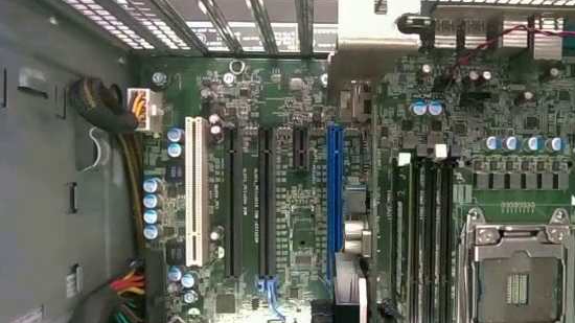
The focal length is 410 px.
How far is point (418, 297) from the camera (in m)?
0.255
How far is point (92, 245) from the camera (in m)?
0.206
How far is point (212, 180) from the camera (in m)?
0.248
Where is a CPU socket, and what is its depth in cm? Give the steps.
Pixel: (516, 268)
Edge pixels: (458, 287), (574, 287)
Span in pixels = 574 − 458 = 116 px
Actual span ≈ 7.7 cm
Distance = focal length × actual span ÷ span in pixels = 410 × 7.7 ÷ 116 = 27.2 cm
